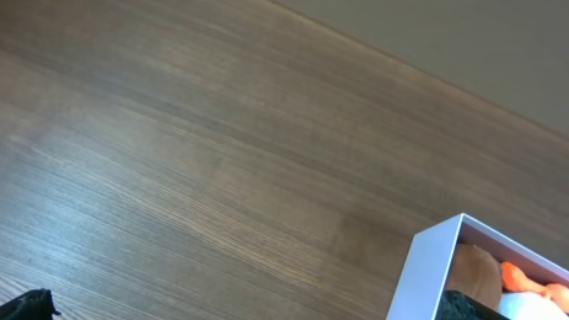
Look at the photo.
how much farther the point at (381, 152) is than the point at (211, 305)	0.144 m
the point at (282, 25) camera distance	0.614 m
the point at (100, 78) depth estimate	0.496 m
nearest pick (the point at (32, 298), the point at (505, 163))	The point at (32, 298)
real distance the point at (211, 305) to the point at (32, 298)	0.351 m
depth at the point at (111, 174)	0.444 m
